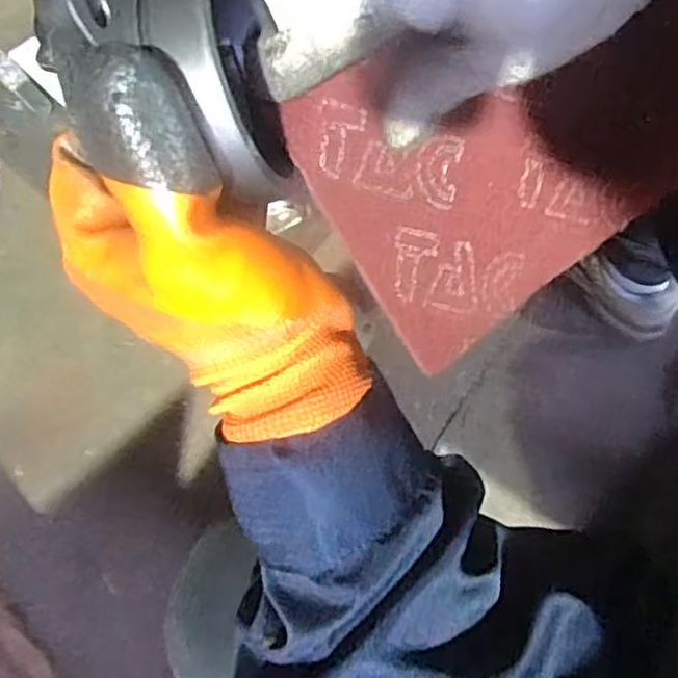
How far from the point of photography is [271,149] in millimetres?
267

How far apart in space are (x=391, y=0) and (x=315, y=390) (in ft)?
0.40

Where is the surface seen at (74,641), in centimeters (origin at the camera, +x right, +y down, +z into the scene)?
(-25.3, 28.5, 69.6)

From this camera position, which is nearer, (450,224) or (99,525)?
(450,224)

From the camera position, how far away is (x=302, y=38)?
22.2 cm

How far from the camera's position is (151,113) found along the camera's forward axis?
167mm

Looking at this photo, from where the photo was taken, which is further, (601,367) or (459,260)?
(601,367)

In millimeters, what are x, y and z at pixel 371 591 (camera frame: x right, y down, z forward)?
(10, 77, 224)

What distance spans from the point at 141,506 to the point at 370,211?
639mm

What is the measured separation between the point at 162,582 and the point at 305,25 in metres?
0.65

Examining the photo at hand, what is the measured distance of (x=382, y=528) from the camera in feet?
0.75

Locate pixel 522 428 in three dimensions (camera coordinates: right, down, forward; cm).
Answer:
(20.3, 9.6, 77.9)

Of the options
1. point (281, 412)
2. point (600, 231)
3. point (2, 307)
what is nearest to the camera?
point (281, 412)

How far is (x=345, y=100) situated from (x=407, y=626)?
17.6 centimetres

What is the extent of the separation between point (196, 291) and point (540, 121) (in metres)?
0.15

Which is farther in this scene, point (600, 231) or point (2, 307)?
point (2, 307)

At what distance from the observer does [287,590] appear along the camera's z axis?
0.24m

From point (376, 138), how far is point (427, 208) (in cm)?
3.4

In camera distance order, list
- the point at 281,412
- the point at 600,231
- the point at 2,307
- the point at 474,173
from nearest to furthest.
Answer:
the point at 281,412 → the point at 474,173 → the point at 600,231 → the point at 2,307

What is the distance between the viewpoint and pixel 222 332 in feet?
0.69

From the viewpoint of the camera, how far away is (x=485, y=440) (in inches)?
30.47

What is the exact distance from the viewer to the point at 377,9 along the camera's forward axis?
0.20 m

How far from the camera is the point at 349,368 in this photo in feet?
0.76
